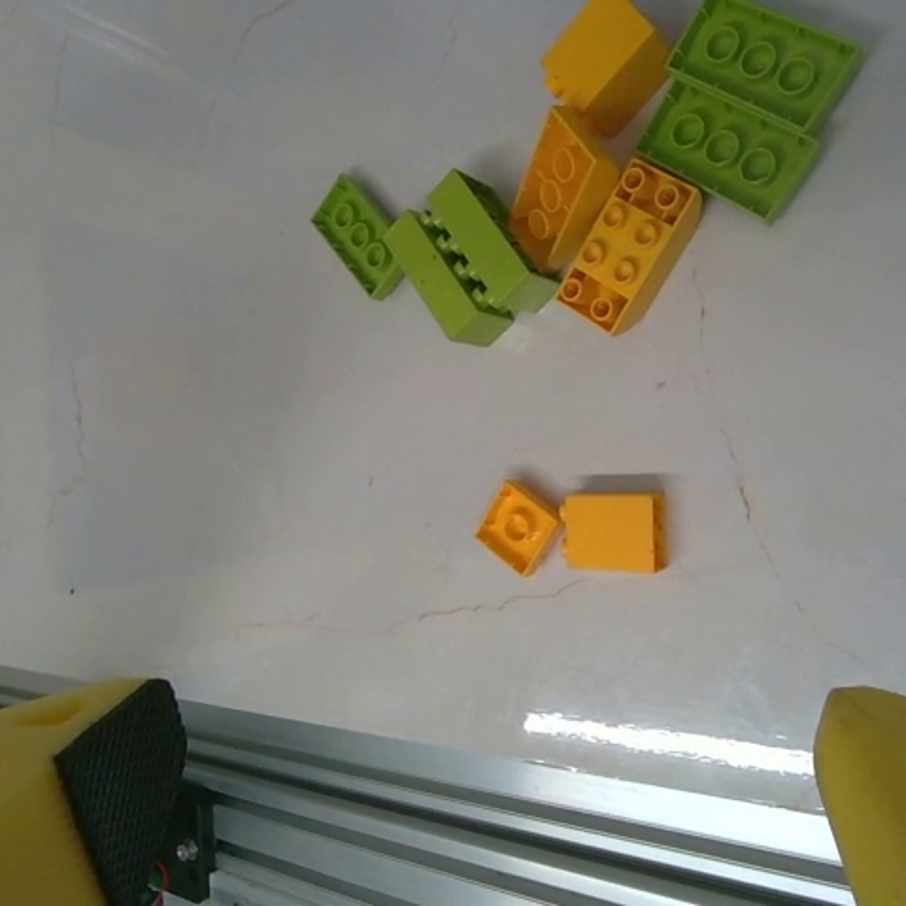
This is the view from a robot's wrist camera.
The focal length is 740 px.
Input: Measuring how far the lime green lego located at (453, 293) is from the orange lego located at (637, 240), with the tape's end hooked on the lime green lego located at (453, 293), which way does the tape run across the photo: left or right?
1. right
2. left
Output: 1.
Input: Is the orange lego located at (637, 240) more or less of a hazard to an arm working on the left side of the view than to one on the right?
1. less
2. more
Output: 1.
